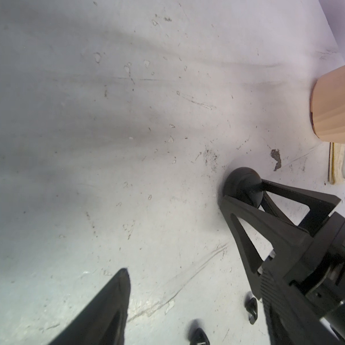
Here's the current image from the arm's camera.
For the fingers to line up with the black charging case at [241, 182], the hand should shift 4.4cm right.
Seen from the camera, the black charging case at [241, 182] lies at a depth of 18.9cm.
